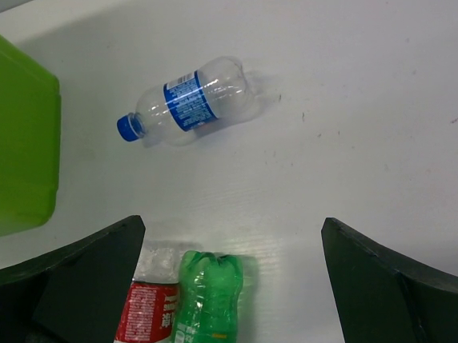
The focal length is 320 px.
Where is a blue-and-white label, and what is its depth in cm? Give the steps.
Location: (186, 103)
Edge pixels: (178, 79), (197, 126)
Size in pixels = √((197 - 178)² + (126 - 79)²) = 51 px
Real size ≈ 5.3 cm
Depth = focal length × real size / size in pixels = 320 × 5.3 / 51 = 33.3 cm
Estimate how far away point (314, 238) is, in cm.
31.2
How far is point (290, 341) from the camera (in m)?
0.29
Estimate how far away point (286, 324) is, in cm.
30.0
